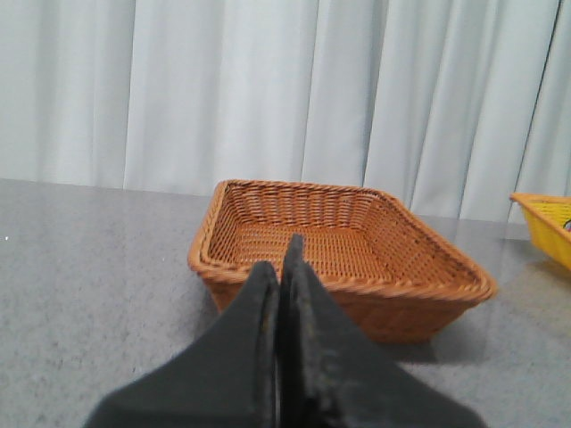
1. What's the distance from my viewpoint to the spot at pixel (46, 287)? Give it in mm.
409
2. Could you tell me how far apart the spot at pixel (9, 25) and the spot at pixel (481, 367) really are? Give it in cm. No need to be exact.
83
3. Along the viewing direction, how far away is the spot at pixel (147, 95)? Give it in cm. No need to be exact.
76
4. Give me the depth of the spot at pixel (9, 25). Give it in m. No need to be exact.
0.72
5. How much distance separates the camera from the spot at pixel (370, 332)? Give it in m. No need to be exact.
0.35
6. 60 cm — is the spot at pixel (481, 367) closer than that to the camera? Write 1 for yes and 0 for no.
1
